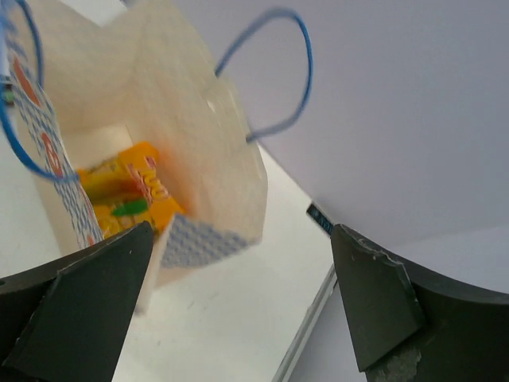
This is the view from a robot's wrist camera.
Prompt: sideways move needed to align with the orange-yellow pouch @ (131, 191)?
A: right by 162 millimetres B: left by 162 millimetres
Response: B

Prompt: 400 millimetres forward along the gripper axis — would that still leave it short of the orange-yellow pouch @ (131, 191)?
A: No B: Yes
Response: A

